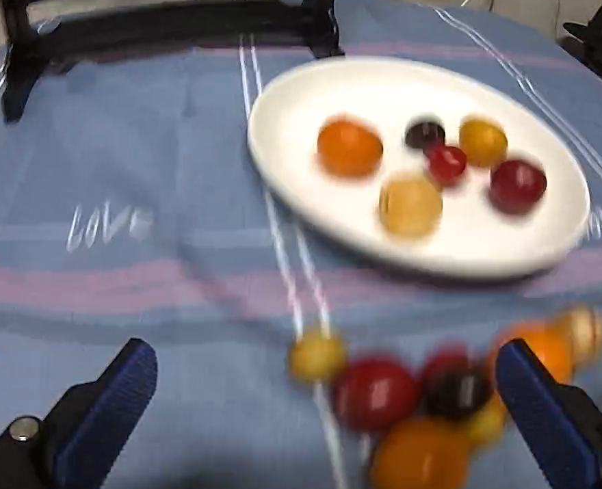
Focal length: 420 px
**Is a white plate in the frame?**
yes

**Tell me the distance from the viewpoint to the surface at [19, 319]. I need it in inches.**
7.6

